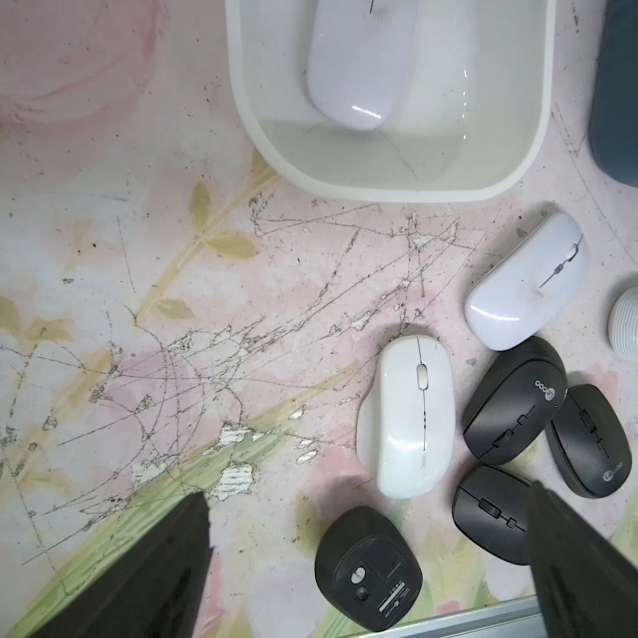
fingers to the paler white mouse seen at (361, 47) forward along the gripper's axis (inches) = 7.1
TCP correction for the white plastic tub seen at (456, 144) (inches) = right 2.4 / up 2.8
the white plastic tub forward separation from the jaw tips along the gripper's pointing direction (inches) = 8.2
the paler white mouse seen at (361, 47) in-plane end effector correction (inches) = left 0.2 / up 4.8
